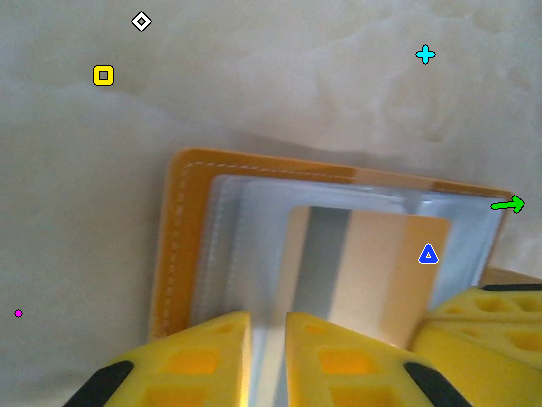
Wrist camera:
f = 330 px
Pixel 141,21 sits 6.8 centimetres from the camera.
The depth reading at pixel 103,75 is 6.8 centimetres.
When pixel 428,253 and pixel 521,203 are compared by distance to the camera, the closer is pixel 428,253.
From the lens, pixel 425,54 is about 11.2 centimetres away.
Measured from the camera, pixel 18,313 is 7.2 centimetres away.
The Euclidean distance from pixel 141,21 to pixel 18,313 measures 6.8 centimetres.
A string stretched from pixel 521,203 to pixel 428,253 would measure 9.6 centimetres.
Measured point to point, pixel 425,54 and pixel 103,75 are 10.1 centimetres apart.
